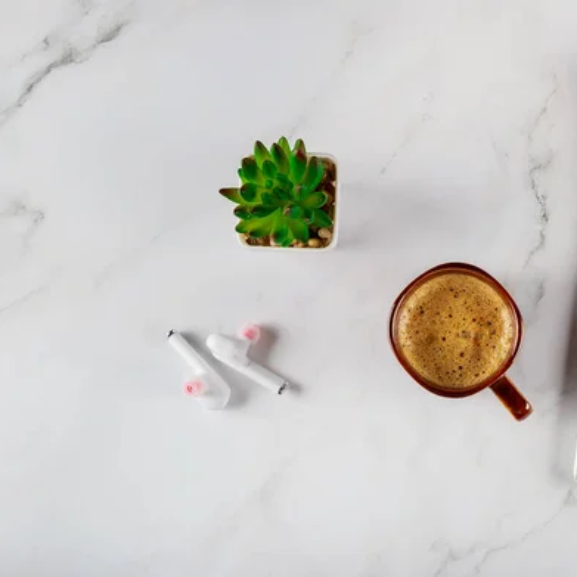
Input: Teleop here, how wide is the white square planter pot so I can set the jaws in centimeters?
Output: 4.5 centimetres
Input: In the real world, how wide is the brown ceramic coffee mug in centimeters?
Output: 5.8 centimetres
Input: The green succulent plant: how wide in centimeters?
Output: 4.7 centimetres
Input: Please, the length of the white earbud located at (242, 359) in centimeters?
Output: 4.3 centimetres
